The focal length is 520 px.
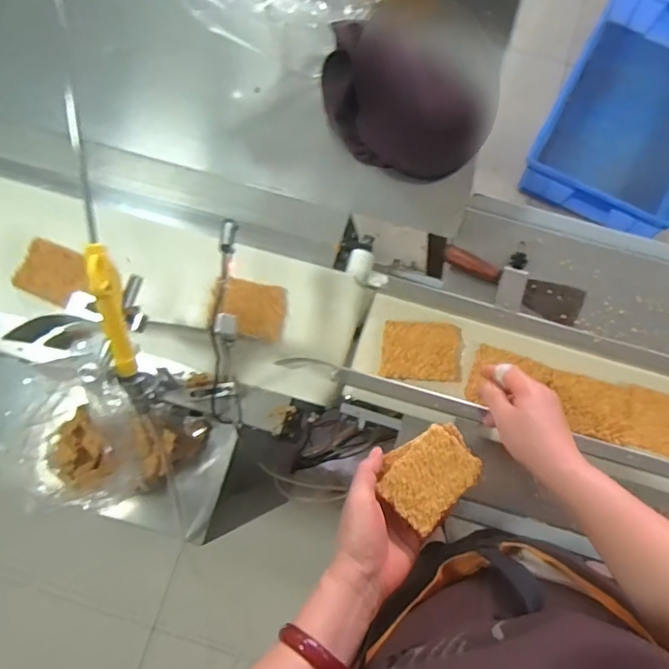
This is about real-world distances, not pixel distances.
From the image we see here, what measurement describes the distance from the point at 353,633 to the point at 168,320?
42.0cm

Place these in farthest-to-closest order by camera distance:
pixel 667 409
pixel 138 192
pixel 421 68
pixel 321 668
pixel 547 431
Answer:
pixel 138 192 → pixel 421 68 → pixel 667 409 → pixel 547 431 → pixel 321 668

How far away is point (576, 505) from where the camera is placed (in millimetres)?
421

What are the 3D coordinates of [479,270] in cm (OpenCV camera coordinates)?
(18.1, -7.7, 61.8)

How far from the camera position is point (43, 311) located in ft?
2.311

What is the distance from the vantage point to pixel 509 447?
0.477 m

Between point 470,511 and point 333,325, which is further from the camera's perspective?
point 333,325

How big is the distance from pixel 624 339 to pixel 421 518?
1.077 ft

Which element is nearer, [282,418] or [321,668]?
[321,668]

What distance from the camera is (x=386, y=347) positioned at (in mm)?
625

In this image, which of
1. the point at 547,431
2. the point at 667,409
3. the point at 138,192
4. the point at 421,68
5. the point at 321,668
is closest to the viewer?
the point at 321,668

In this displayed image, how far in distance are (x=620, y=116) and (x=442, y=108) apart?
110.7 cm

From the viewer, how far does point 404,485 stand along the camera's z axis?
500mm

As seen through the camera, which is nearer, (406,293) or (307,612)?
(307,612)

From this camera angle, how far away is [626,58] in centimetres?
138.8

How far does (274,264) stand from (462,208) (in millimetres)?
244

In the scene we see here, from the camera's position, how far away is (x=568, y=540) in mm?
529

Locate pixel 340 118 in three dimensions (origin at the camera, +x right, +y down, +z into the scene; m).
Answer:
(0.015, -0.273, 0.680)

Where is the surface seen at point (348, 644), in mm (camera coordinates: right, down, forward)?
(15, 256, 427)

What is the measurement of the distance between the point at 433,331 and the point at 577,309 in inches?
7.05

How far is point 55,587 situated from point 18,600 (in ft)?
0.313

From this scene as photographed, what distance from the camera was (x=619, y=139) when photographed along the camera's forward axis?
1.411 meters

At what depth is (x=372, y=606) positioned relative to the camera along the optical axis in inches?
17.52
